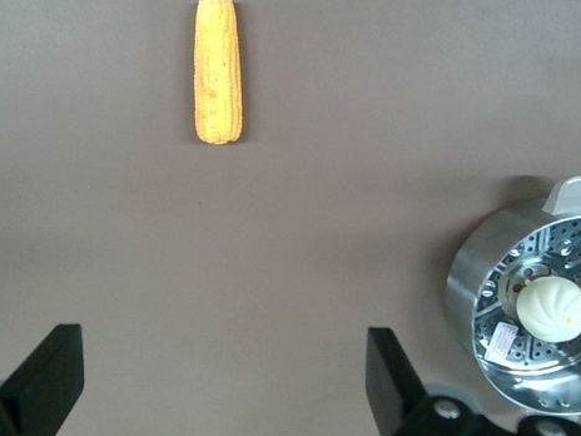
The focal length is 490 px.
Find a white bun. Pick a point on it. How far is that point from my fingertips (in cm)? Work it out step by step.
Where the fingertips would meet: pixel (229, 338), depth ≈ 16.4 cm
White bun: pixel (550, 307), depth ≈ 53.9 cm
Forward = object depth − fingertip depth = 53.9 − 16.4 = 37.5 cm
Right of the fingertips ≈ 33.5 cm
Down from the fingertips ≈ 10.3 cm
Total distance = √(forward² + right² + down²) = √(37.5² + 33.5² + 10.3²) = 51.3 cm
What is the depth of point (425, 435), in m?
0.096
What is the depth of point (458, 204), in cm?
58.2
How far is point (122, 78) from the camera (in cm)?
54.7
